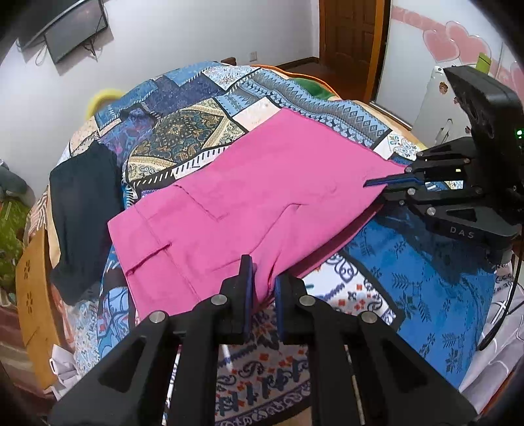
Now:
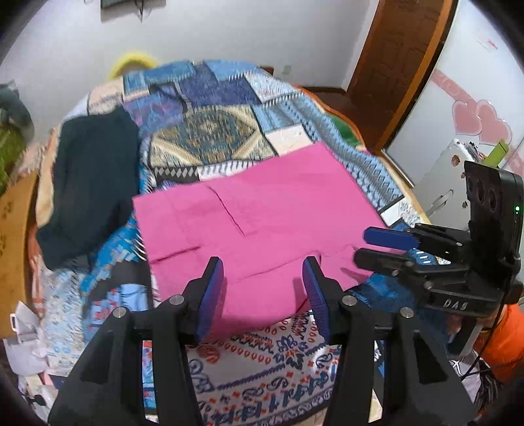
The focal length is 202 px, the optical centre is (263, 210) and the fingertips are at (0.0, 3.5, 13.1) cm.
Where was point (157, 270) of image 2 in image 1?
[131, 280]
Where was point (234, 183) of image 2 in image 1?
[204, 170]
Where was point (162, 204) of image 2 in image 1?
[132, 217]
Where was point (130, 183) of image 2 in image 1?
[113, 205]
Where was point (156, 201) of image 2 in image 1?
[127, 216]
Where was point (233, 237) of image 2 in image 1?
[205, 224]
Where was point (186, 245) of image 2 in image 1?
[156, 247]
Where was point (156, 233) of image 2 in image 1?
[128, 246]
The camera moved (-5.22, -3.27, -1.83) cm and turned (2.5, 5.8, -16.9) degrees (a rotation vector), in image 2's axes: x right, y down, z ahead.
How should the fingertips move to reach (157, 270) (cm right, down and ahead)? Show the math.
Same point in image 1: (131, 280)
Lens distortion: too large to triangulate
Estimated depth ≈ 15.0 cm
Right of the camera ≈ -9.1 cm
Down from the camera ≈ 5.1 cm
From the fingertips = (right, down, depth) - fingertips = (-9.1, 5.1, 15.0) - (0.0, 3.5, 13.1) = (-9.1, 1.6, 1.9) cm
Between the fingers? no
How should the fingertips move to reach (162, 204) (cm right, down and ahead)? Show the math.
Same point in image 1: (132, 217)
Lens distortion: too large to triangulate
Estimated depth ≈ 21.7 cm
Right of the camera ≈ -11.9 cm
Down from the camera ≈ -0.7 cm
From the fingertips = (right, down, depth) - fingertips = (-11.9, -0.7, 21.7) - (0.0, 3.5, 13.1) = (-11.9, -4.2, 8.6) cm
Between the fingers? no
